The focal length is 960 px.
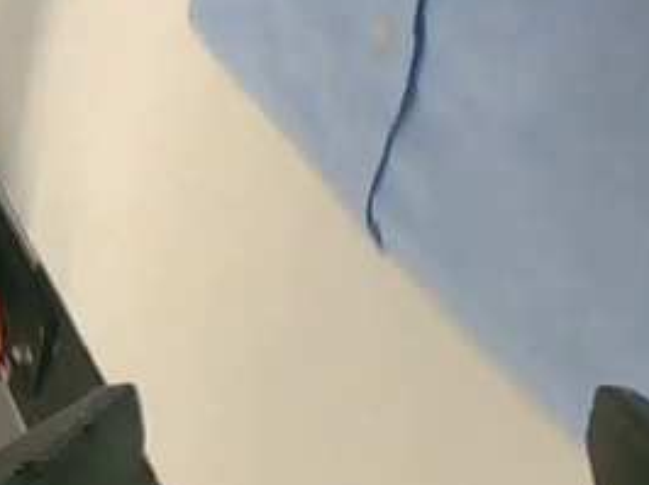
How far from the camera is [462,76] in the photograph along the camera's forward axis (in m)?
0.28

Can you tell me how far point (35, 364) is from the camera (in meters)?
0.60

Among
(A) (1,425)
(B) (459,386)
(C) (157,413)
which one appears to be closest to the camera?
(B) (459,386)

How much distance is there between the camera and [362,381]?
346mm

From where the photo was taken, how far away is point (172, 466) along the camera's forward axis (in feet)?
1.58

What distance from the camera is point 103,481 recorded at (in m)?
0.13

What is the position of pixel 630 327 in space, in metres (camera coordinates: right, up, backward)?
(0.078, -0.021, -0.242)

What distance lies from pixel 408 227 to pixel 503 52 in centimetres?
6.9

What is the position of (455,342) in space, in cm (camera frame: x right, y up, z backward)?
(4.1, -3.1, -30.3)

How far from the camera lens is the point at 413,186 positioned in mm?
300

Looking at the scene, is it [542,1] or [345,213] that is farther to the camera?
[345,213]

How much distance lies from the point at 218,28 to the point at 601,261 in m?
0.20

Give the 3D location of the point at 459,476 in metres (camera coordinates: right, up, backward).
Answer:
(0.044, -0.076, -0.310)

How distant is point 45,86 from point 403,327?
1.014 feet

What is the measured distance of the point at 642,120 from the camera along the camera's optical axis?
9.05 inches

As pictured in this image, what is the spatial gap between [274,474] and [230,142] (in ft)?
0.46

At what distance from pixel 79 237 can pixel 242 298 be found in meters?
0.16

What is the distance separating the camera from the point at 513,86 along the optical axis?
261mm

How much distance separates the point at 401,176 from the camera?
30.5 cm

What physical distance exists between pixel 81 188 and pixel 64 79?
0.06m

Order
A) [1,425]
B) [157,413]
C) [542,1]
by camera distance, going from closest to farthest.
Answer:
[542,1] < [157,413] < [1,425]

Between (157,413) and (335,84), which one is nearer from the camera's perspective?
(335,84)
